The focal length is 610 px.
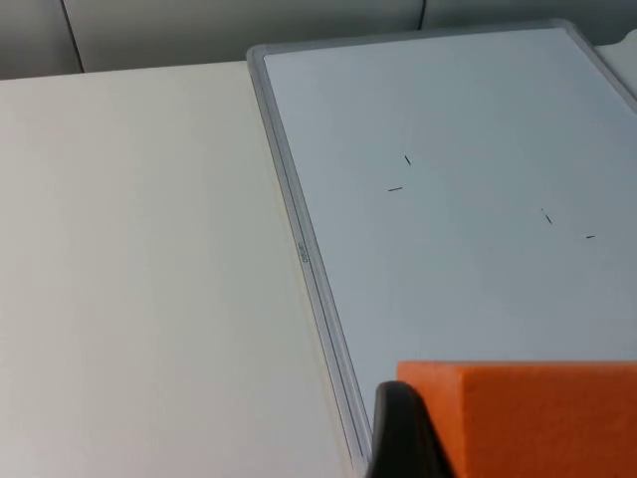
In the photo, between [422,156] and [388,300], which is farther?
[422,156]

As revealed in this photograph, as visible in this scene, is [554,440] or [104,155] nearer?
[554,440]

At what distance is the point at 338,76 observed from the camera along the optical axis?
0.65 metres

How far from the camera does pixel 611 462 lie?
90 mm

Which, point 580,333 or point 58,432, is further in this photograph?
point 580,333

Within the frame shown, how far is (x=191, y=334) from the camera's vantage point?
0.45 meters

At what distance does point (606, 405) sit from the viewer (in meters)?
0.09

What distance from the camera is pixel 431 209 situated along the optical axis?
1.751ft

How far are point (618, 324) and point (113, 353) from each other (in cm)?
37.7

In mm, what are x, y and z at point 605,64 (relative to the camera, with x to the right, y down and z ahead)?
(315, -206, 685)

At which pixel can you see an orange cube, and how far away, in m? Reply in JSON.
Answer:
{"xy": [528, 412], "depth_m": 0.090}

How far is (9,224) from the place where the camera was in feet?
1.67

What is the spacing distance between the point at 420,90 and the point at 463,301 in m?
0.26

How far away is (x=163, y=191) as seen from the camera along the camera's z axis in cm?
54.0

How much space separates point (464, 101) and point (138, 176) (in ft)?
1.09

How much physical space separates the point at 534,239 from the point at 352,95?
0.777ft

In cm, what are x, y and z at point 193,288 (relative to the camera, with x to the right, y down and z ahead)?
(-10.0, 3.0, 47.8)

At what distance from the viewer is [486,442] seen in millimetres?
89
